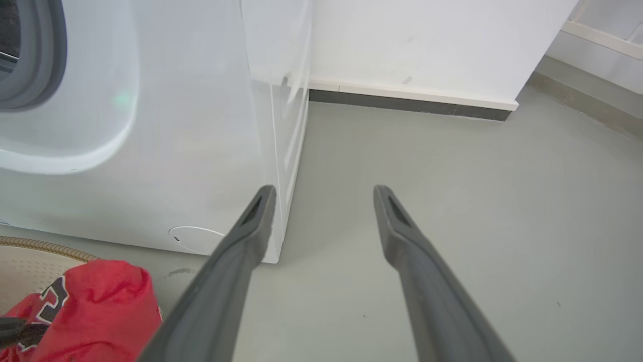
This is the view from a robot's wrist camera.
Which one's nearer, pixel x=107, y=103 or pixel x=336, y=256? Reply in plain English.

It looks like pixel x=107, y=103 is nearer.

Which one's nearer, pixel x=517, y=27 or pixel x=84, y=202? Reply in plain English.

It looks like pixel x=84, y=202 is nearer.

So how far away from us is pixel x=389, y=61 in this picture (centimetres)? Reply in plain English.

Roughly 73.6 centimetres.

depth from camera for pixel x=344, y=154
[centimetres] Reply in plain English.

69.3 centimetres.

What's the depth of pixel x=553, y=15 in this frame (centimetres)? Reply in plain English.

Roughly 60.9 centimetres from the viewpoint.

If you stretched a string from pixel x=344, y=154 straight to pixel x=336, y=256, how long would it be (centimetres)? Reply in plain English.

30.3 centimetres

